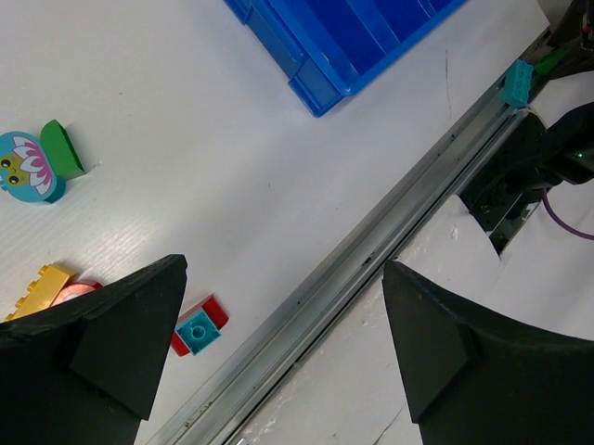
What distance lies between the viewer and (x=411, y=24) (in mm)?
450

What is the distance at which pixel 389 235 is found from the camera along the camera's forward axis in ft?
1.590

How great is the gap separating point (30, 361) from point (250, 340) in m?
0.361

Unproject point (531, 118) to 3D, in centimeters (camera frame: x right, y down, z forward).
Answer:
(36.0, -16.6, 55.4)

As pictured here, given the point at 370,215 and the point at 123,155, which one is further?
the point at 370,215

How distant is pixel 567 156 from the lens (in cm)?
43.0

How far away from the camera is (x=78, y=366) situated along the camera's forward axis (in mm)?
78

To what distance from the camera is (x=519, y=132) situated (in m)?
0.544

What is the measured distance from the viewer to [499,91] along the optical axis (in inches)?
22.26

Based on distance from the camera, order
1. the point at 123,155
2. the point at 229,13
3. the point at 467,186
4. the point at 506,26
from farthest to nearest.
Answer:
the point at 506,26 → the point at 467,186 → the point at 229,13 → the point at 123,155

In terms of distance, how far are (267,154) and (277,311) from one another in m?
0.182

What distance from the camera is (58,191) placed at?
33.1 centimetres

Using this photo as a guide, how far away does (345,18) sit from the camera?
16.05 inches

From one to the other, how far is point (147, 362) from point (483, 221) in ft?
1.657

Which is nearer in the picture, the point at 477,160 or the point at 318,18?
the point at 318,18

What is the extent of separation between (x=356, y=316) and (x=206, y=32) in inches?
14.54

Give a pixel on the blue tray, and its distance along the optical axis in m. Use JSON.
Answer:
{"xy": [325, 83], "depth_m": 0.374}

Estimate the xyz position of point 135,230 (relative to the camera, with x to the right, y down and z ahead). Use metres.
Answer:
(-0.164, 0.005, 0.368)
